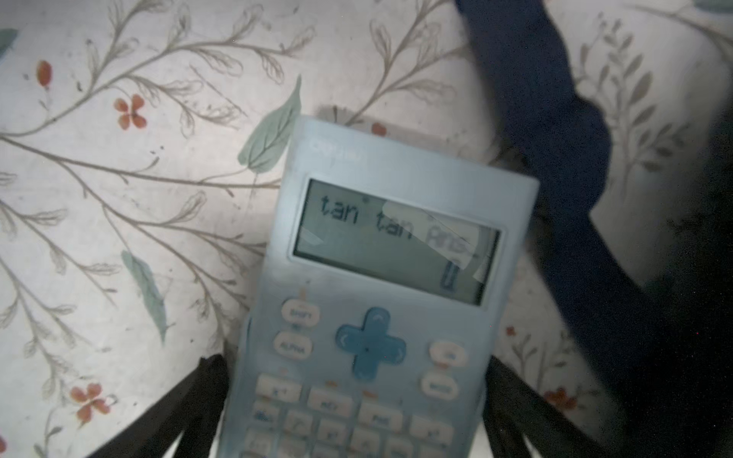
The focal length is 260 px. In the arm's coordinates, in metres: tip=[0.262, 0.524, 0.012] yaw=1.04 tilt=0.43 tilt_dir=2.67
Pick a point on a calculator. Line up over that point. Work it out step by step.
Calculator: pixel (377, 297)
Going straight down, the gripper lands at: (350, 369)
Offset right in the picture ≈ 0.008 m
Offset up in the picture ≈ 0.030 m
Picture right, in the arm's axes = (cos(yaw), sin(yaw)) = (cos(1.04), sin(1.04)) = (0.506, 0.862)
Picture up, in the arm's axes = (-sin(yaw), cos(yaw)) = (-0.862, 0.506)
Move = offset right * picture right + offset up * picture up = 0.008 * (0.506, 0.862) + 0.030 * (-0.862, 0.506) = (-0.022, 0.022) m
Goal = tip + move = (0.262, 0.524) + (-0.022, 0.022) = (0.240, 0.546) m
Length of the move = sqrt((-0.022)^2 + 0.022^2) = 0.031 m
Already lined up (within 0.02 m)? 0.031 >= 0.02, so no
